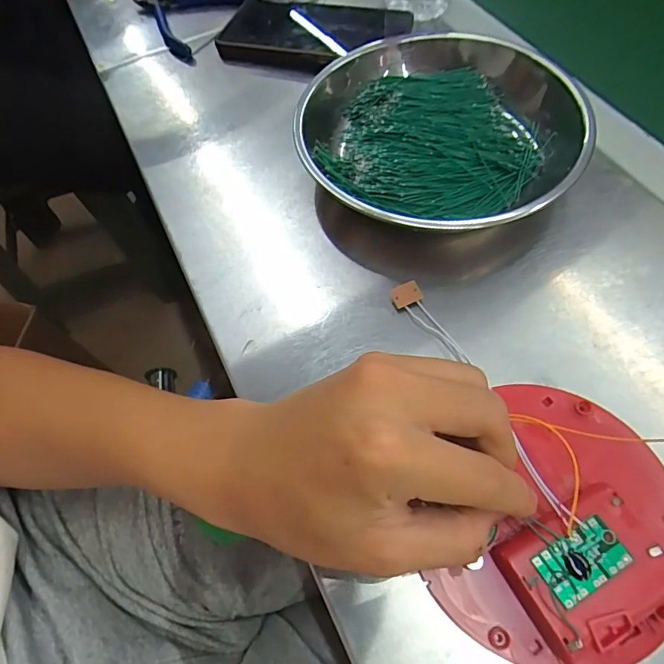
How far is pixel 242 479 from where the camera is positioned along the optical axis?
191mm

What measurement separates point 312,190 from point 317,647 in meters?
0.48

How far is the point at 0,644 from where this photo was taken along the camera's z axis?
25.7 cm

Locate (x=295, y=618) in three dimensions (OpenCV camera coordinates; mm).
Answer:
(-28, 224, 360)

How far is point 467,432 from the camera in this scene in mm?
184

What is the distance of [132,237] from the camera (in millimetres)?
941

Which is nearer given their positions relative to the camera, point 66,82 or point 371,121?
point 371,121

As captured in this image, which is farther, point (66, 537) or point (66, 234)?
point (66, 234)

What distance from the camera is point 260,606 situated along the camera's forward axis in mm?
340

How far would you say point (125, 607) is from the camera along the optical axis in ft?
1.02

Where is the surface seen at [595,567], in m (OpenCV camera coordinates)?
(0.108, 0.096, 0.188)

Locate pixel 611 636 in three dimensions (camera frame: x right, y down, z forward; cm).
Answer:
(10.9, 11.8, 17.9)

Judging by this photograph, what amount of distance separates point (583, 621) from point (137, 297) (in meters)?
1.17

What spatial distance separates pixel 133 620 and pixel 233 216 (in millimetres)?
497

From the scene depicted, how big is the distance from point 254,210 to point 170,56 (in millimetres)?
227

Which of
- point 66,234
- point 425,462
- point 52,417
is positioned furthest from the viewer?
point 66,234

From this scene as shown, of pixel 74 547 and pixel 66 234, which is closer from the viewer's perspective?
pixel 74 547

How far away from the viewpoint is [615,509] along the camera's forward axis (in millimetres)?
199

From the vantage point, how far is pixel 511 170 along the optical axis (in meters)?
0.31

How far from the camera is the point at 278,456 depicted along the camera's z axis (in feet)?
0.60

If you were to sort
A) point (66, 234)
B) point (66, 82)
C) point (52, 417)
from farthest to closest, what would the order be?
point (66, 234)
point (66, 82)
point (52, 417)

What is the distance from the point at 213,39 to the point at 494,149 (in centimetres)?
29.6

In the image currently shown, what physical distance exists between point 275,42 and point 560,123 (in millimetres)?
249
